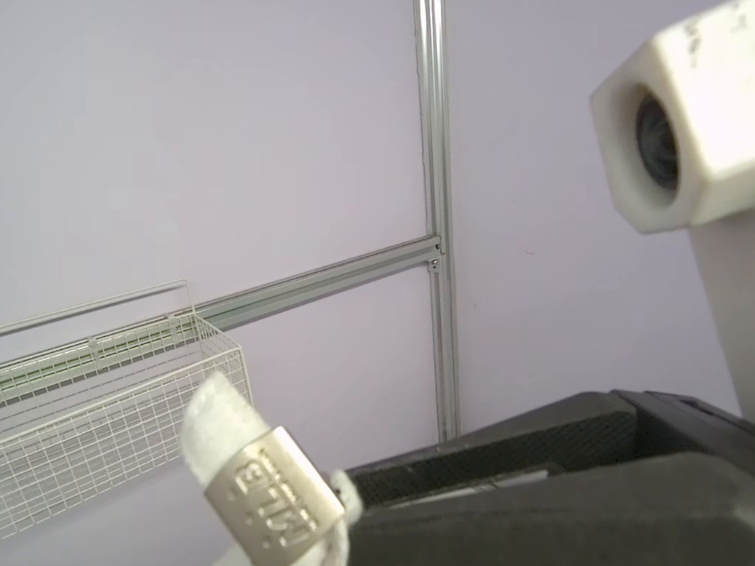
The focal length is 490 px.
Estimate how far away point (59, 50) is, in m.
0.486
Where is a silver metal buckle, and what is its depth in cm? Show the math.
Position in the image: (271, 497)
Opposite edges: (236, 454), (308, 548)
Size in pixels = √((308 - 236)² + (548 - 454)²) = 118 px
Actual size ≈ 2.2 cm
Depth = focal length × actual size / size in pixels = 490 × 2.2 / 118 = 9.1 cm
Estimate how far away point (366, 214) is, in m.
0.751
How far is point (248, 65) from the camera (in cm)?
59.7
